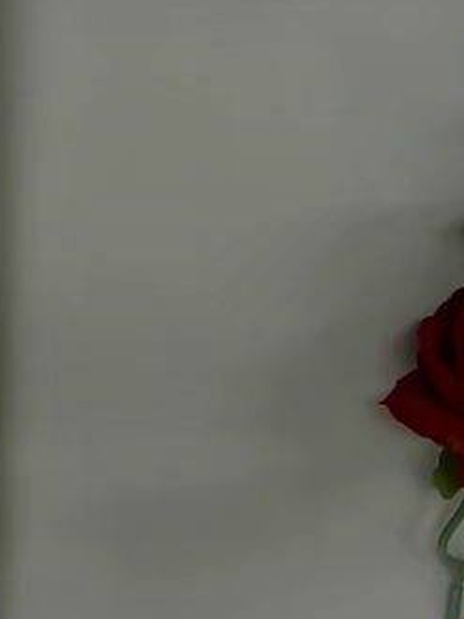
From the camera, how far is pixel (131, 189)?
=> Roughly 24.5 cm
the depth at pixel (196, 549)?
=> Roughly 30.6 cm
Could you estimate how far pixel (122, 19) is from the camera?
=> Roughly 22.5 cm
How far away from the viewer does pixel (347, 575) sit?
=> Roughly 33.3 cm
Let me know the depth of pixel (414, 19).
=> Roughly 25.1 cm
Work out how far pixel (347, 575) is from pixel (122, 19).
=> Roughly 25.2 cm
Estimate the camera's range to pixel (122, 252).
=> Roughly 25.2 cm
